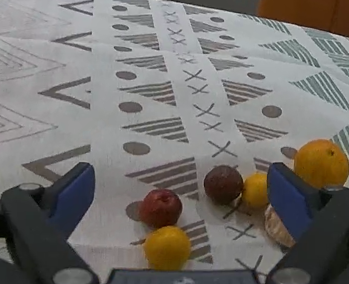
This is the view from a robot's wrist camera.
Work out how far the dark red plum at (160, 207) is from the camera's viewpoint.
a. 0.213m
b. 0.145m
a. 0.213m

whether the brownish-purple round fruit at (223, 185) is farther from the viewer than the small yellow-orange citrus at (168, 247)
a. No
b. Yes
b. Yes

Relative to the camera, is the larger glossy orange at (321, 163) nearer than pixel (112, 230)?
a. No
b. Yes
a. No

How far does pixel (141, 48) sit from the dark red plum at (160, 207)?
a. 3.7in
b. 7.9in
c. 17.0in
b. 7.9in

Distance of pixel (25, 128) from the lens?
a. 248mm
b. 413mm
a. 248mm

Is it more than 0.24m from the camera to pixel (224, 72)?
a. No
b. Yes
b. Yes

